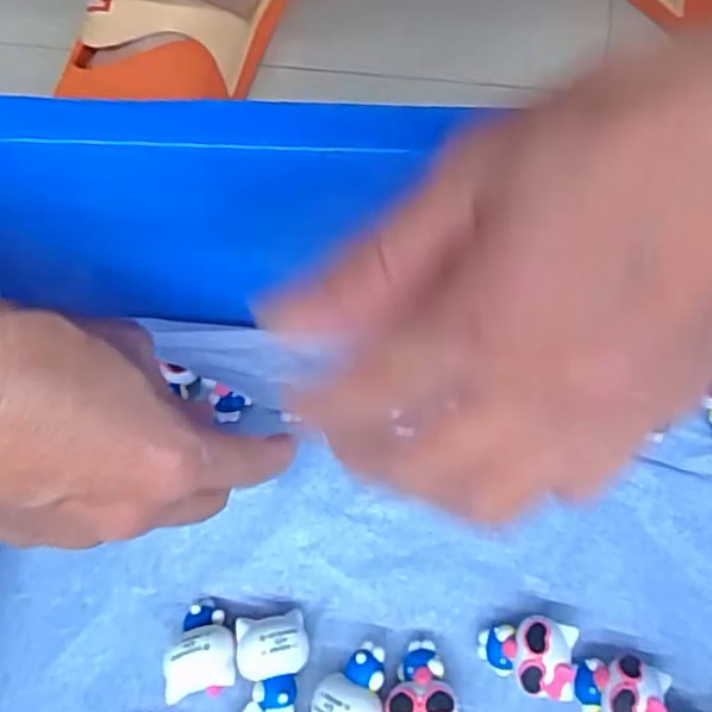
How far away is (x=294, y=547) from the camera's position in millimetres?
298

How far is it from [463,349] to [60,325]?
12.0 cm

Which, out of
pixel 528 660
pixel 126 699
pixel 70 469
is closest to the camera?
pixel 70 469

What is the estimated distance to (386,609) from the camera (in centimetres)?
28.5

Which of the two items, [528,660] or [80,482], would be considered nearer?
[80,482]

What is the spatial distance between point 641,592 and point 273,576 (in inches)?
5.78

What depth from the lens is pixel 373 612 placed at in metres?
0.29

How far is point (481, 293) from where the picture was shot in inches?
5.00

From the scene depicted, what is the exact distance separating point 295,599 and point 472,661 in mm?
73

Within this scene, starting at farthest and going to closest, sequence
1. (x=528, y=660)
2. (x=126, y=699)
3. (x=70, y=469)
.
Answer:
(x=126, y=699), (x=528, y=660), (x=70, y=469)

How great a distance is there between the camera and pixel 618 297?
0.12 metres

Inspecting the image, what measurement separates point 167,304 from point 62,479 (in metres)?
0.12

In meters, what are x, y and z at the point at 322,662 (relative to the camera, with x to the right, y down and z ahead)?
(-0.012, 0.118, 0.282)

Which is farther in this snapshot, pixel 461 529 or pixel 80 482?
pixel 461 529

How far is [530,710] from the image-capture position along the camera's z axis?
0.869 feet

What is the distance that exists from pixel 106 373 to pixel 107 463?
0.081ft

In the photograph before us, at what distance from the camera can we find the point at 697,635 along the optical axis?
0.27 m

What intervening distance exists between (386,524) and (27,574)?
5.85 inches

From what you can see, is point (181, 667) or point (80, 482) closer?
point (80, 482)

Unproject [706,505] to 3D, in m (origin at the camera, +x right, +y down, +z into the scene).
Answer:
(0.146, 0.062, 0.283)

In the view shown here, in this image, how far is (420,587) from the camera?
28.6 cm

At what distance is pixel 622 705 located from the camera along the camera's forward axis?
9.62 inches

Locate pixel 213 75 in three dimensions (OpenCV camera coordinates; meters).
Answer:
(-0.078, -0.154, 0.381)
